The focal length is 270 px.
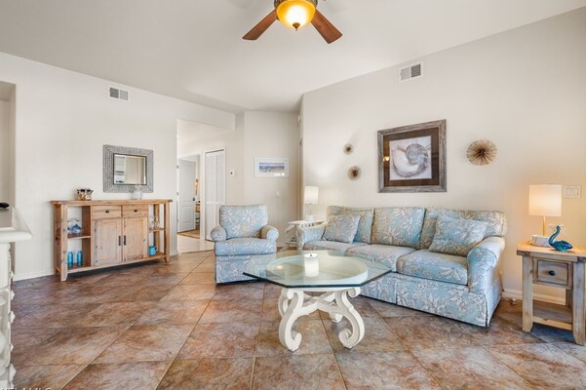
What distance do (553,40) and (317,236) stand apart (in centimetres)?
323

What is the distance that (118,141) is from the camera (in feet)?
14.6

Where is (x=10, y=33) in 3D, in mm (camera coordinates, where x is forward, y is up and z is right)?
(3031, 1742, -3049)

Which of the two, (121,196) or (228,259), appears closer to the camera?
(228,259)

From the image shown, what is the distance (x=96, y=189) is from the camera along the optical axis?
4.20m

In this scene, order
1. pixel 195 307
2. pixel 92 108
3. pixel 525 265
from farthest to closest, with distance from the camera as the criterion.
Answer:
1. pixel 92 108
2. pixel 195 307
3. pixel 525 265

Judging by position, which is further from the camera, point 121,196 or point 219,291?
point 121,196

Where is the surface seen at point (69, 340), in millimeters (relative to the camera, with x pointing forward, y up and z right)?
(2107, -1107, -1693)

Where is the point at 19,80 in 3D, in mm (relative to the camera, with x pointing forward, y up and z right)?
(3564, 1456, -3467)

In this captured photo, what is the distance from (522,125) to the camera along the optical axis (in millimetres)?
2842

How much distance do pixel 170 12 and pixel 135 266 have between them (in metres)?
3.56

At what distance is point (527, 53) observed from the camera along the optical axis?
2.82 meters

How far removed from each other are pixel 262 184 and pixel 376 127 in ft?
8.67

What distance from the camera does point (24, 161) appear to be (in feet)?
11.8

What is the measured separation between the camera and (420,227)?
323 cm

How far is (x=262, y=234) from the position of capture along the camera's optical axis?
3.78 metres

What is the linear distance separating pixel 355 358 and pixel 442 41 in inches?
135

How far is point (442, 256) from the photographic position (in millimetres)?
2611

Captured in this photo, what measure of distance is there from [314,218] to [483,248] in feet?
8.11

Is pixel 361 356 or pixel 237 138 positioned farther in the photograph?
pixel 237 138

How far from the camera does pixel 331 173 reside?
178 inches

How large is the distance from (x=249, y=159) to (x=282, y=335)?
13.9 feet

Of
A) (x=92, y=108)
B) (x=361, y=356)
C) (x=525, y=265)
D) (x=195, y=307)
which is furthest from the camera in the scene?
(x=92, y=108)
